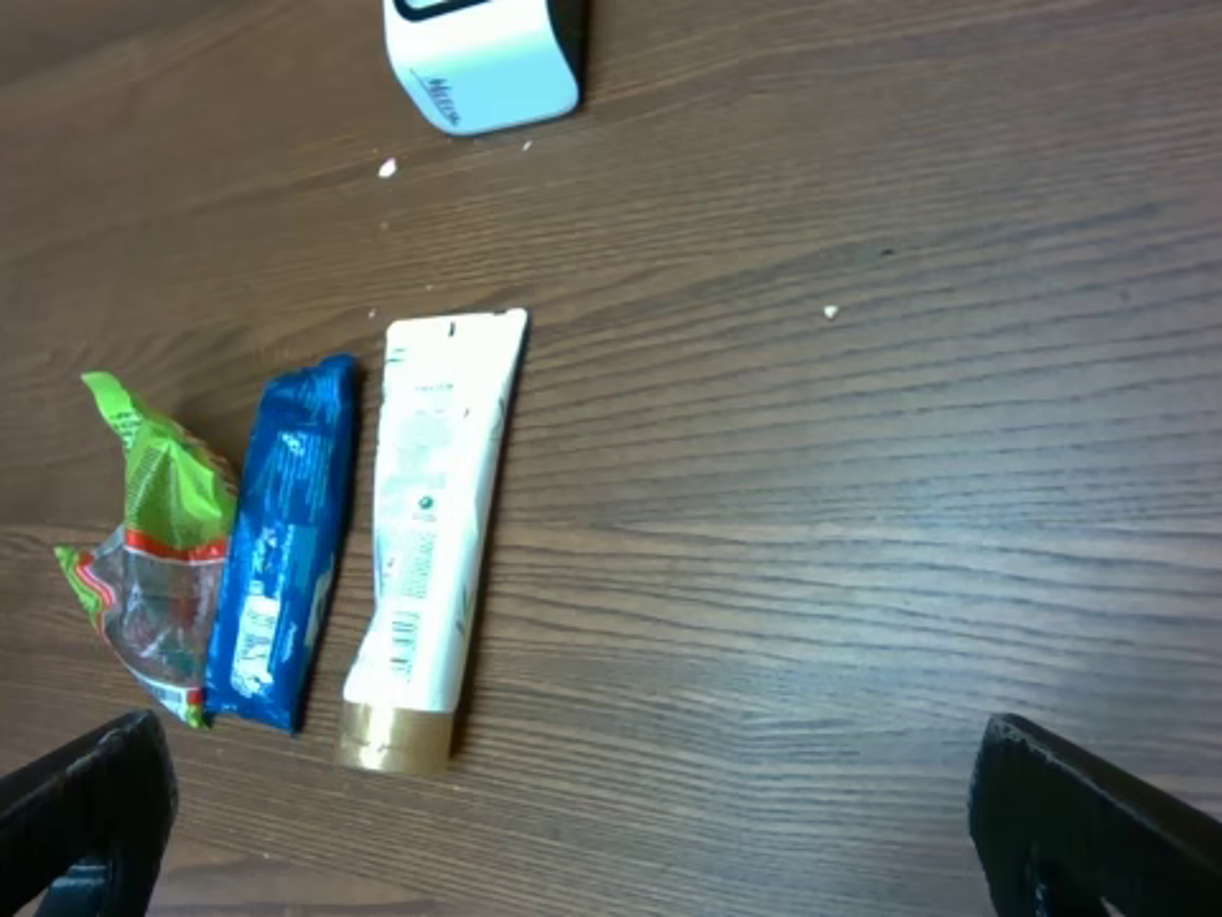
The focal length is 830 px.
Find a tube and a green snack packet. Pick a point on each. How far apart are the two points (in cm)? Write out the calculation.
Tube: at (454, 355), depth ≈ 40.1 cm
Green snack packet: at (148, 576), depth ≈ 39.8 cm
Offset across the image ≈ 18.3 cm
Depth offset = 40.1 − 39.8 = 0.3 cm
Straight-line distance = √(offset across the image² + depth offset²) = √(18.3² + 0.3²) = 18.3 cm
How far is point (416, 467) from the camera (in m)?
0.371
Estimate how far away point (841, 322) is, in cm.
33.9
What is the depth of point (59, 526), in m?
0.520
